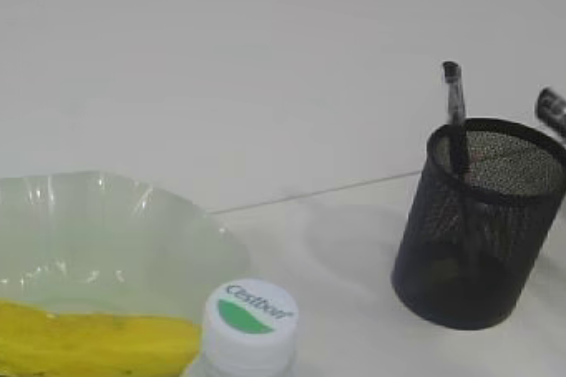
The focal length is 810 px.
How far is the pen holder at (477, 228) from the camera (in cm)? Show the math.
Physical span ≈ 13.1 cm
Opposite edges: (426, 319), (518, 125)
Apparent span = sqrt((518 - 426)^2 + (319 - 125)^2) = 215 px
Distance from the camera = focal length * physical span / apparent span = 810 * 13.1 / 215 = 49.4 cm
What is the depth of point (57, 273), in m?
0.533
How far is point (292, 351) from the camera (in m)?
0.268
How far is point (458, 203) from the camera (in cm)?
47.0
